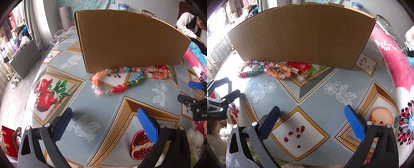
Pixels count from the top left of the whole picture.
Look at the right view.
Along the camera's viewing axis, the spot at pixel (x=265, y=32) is 9.2 cm out.
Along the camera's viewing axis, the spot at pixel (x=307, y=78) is 14.9 cm out.
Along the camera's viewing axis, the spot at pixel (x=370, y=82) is 14.3 cm out.
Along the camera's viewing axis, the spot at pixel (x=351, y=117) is 9.4 cm out.
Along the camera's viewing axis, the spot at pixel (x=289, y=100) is 12.9 cm out.
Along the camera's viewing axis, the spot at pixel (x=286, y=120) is 11.3 cm out.
